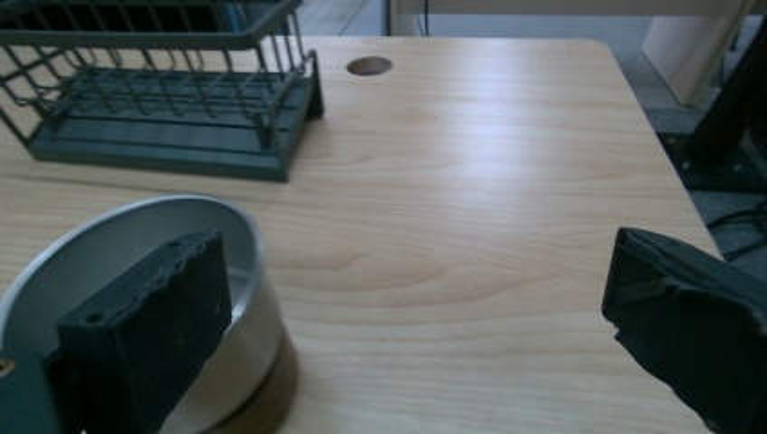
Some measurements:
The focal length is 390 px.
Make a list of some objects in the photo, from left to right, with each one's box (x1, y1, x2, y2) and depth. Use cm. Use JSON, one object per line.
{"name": "dark green dish rack", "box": [0, 0, 324, 181], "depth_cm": 32.3}
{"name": "silver metal pot", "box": [0, 195, 282, 434], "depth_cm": 14.5}

